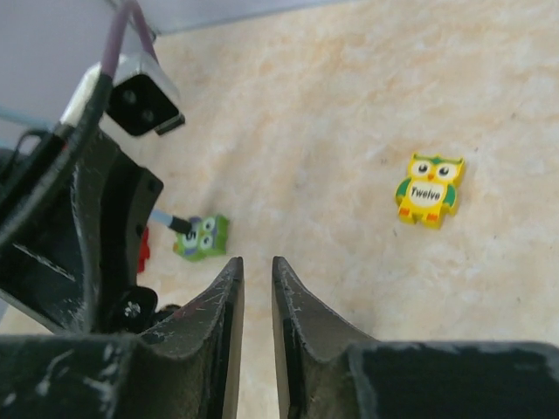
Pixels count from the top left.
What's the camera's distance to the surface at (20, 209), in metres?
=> 0.187 metres
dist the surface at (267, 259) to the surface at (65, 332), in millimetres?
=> 272 millimetres
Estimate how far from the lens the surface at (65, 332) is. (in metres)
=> 0.160 metres
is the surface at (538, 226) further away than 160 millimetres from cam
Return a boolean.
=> True
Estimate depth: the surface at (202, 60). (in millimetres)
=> 663 millimetres
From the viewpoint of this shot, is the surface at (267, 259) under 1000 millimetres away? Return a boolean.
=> True
